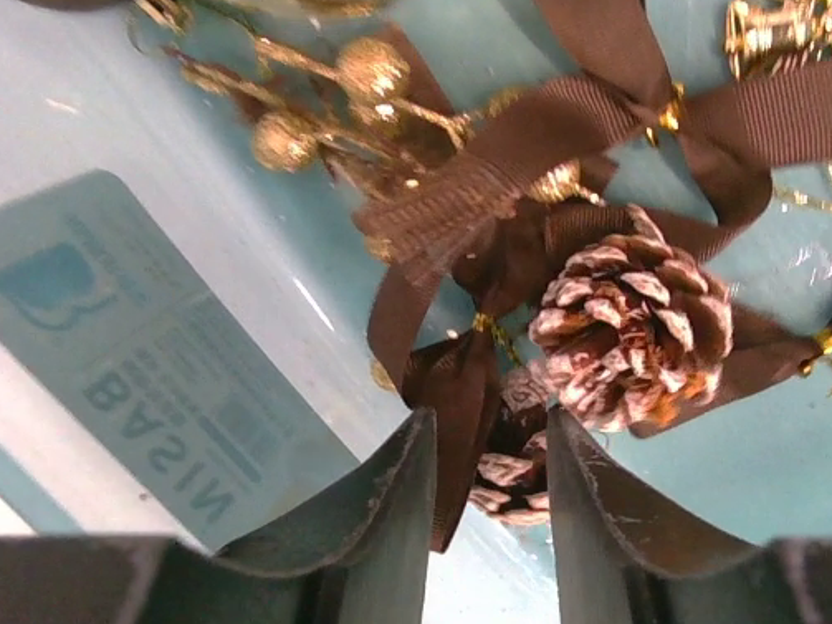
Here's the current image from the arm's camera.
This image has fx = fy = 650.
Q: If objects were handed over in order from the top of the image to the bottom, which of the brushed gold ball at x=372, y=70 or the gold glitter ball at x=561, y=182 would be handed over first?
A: the brushed gold ball
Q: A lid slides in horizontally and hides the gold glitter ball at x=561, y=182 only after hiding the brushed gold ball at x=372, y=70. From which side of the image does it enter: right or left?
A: left
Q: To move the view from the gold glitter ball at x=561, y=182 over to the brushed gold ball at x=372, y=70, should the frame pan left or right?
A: left
